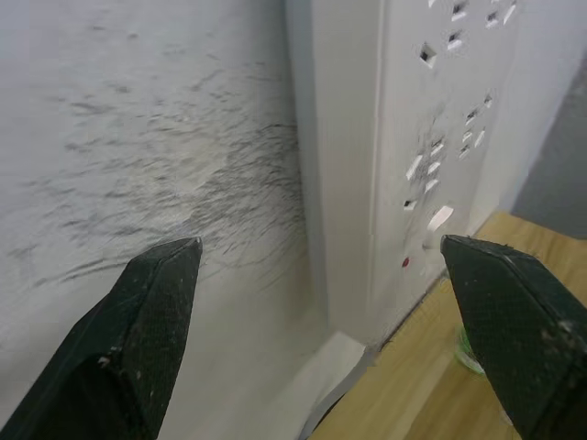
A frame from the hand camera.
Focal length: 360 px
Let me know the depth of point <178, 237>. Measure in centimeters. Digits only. 10.0
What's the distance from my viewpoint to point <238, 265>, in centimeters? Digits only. 12.3
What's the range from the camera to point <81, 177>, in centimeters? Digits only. 7.5
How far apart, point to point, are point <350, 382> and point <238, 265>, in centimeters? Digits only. 23.5
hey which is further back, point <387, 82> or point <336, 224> point <336, 224>
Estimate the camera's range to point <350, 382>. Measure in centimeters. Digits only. 31.0
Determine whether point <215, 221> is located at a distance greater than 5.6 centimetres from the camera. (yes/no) yes
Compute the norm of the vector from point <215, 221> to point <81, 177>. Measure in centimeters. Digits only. 4.0
